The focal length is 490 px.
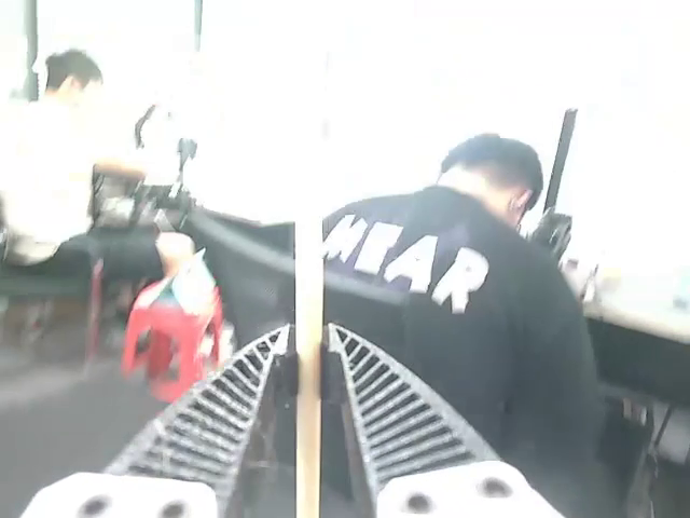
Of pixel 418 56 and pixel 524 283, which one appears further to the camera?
pixel 418 56

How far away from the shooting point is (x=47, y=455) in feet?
1.690

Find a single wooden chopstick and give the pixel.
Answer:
[311,260]

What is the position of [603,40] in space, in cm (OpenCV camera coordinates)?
(85.6, -68.5, 158.9)

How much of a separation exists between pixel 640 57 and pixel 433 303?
1423 mm

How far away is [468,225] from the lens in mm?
648

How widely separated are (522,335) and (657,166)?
128.2cm

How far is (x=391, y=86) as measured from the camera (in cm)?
200.5

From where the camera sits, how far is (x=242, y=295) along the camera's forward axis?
765 millimetres

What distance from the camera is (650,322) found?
1.317 meters

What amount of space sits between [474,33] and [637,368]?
4.119 ft

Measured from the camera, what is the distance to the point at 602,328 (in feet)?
4.764

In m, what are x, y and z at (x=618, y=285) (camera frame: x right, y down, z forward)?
(0.894, 0.106, 1.575)

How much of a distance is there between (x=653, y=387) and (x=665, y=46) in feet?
3.387

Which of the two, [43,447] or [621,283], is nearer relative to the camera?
[43,447]

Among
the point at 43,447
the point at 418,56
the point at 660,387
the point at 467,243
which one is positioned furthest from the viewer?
the point at 418,56

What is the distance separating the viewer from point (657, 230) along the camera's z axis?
1580 millimetres

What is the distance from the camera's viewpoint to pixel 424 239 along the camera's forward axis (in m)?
0.656
